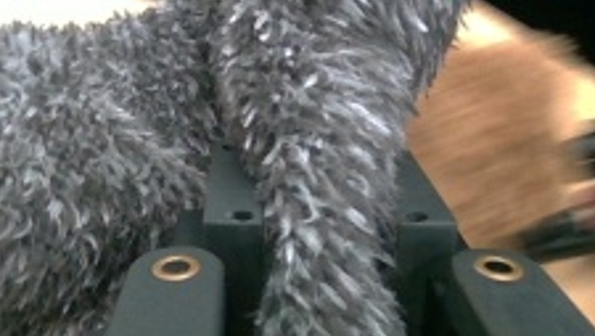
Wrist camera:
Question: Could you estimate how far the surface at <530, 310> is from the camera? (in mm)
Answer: Depth: 68 mm.

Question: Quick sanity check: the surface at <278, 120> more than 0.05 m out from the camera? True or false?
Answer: true

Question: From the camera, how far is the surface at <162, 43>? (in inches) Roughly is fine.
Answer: Estimated at 5 in.

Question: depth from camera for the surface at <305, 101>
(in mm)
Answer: Its depth is about 92 mm.

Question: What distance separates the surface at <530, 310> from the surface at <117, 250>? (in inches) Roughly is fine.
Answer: I get 3 in.

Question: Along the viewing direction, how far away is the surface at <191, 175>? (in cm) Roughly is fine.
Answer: Looks like 11 cm.

